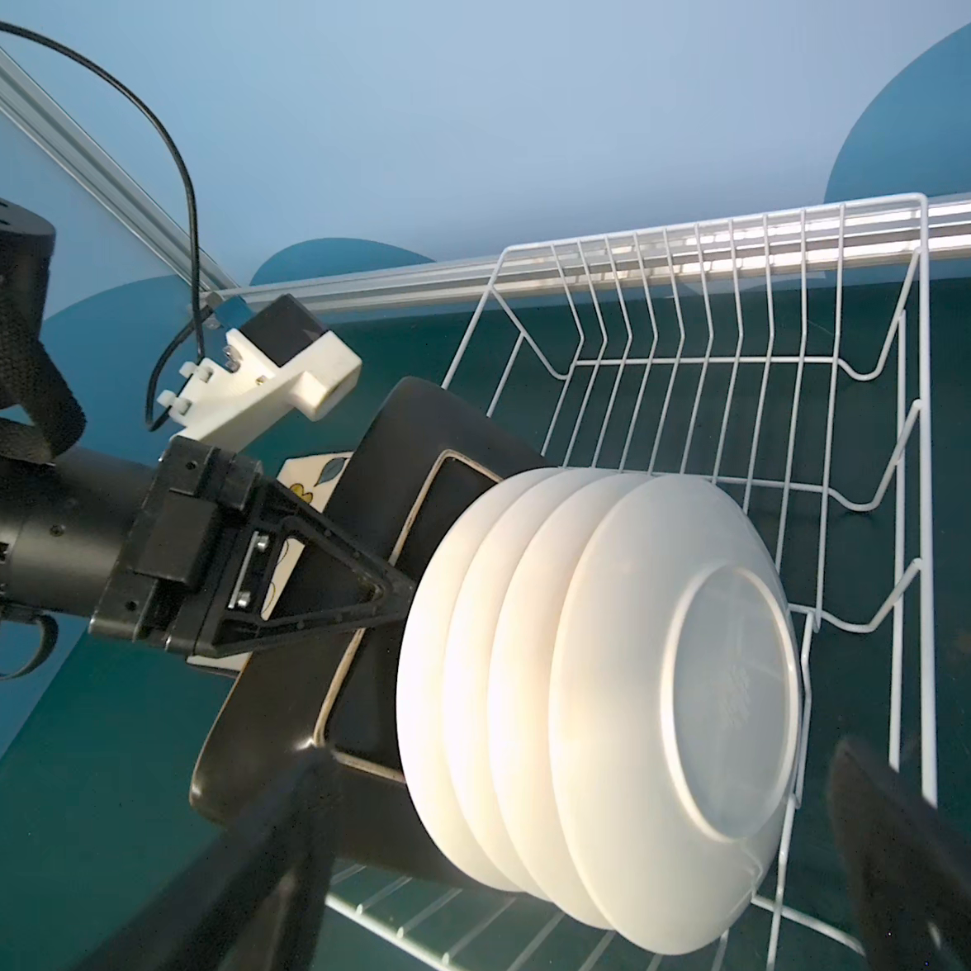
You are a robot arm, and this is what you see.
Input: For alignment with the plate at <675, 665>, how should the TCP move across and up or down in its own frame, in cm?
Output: right 4.3 cm, down 8.9 cm
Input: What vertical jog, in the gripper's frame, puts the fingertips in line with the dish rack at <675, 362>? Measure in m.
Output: down 0.060 m
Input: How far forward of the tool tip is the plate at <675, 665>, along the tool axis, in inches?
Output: around 4.4 in
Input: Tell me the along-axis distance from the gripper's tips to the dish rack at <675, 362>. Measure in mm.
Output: around 421 mm
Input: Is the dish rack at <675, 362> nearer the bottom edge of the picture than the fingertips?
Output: no
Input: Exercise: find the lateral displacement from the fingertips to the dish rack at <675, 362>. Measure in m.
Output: right 0.091 m
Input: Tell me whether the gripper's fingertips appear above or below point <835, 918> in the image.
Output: above
